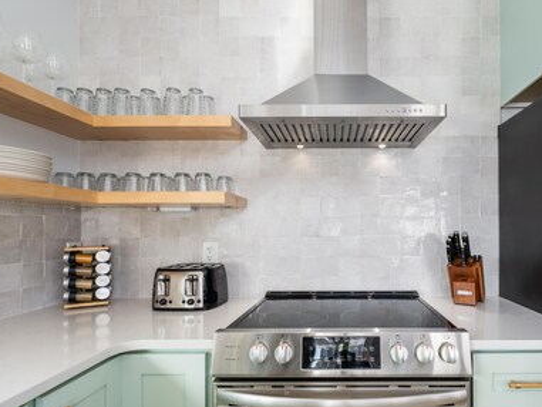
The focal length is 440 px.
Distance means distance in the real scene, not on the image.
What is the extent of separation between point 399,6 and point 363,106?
34.3 inches

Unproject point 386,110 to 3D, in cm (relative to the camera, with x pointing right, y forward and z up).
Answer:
(41, 153, 33)

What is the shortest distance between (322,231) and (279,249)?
0.23m

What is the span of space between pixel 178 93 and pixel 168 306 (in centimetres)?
90

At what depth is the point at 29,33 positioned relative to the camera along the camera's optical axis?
169 cm

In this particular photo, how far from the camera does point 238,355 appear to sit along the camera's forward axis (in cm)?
135

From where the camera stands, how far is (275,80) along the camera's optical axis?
7.15 feet

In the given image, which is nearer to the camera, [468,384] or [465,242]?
[468,384]

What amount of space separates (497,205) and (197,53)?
164 cm

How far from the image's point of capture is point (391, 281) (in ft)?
6.65

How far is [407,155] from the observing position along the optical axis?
2045 millimetres

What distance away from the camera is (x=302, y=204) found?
212 centimetres

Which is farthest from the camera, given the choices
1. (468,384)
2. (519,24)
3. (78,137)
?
(78,137)

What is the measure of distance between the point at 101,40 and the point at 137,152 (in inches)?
22.5

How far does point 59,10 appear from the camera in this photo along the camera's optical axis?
2.21m

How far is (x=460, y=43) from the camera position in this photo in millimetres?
2038

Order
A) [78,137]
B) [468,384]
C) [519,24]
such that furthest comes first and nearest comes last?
[78,137], [519,24], [468,384]

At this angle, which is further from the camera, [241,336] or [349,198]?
[349,198]

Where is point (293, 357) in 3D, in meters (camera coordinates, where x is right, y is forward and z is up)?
(0.07, 1.32, -0.47)

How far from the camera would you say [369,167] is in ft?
6.80

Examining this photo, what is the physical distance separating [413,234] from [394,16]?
3.46 ft

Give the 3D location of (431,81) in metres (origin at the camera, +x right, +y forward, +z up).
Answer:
(0.78, 2.05, 0.59)
